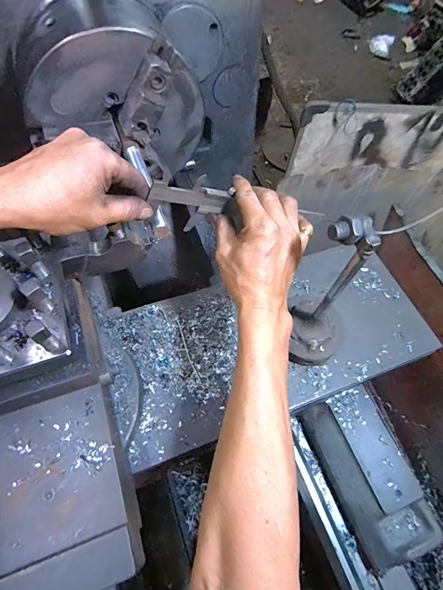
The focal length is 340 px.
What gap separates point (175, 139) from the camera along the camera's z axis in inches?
19.26

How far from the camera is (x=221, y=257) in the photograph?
1.093 ft

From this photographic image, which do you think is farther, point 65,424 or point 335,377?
point 335,377

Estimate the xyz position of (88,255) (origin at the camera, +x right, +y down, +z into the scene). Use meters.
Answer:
(-0.134, -0.040, 0.343)

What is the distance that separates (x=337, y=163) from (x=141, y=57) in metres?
0.566

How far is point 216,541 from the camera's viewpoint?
0.817 ft

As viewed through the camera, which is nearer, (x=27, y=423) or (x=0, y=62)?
(x=27, y=423)

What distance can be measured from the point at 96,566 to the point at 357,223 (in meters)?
0.338

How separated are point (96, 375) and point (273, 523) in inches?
8.24

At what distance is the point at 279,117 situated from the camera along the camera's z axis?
211.2cm

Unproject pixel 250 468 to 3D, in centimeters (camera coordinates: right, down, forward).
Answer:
(2.2, 13.1, 25.6)

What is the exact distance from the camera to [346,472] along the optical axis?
41.9cm

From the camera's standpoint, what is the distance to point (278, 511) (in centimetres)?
24.4

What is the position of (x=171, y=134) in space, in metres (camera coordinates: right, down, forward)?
(-0.071, -0.227, 0.478)

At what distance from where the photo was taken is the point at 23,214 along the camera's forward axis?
0.240 m

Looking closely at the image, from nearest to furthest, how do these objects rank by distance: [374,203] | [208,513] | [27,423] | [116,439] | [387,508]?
[208,513] → [27,423] → [116,439] → [387,508] → [374,203]

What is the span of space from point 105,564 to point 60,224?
267 millimetres

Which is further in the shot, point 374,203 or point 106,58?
point 374,203

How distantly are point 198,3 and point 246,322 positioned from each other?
476mm

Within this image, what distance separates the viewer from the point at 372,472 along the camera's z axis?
40.7 centimetres

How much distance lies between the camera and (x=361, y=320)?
1.500ft

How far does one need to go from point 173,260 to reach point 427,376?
0.707 meters

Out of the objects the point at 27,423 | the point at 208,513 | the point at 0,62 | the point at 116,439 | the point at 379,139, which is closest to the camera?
the point at 208,513
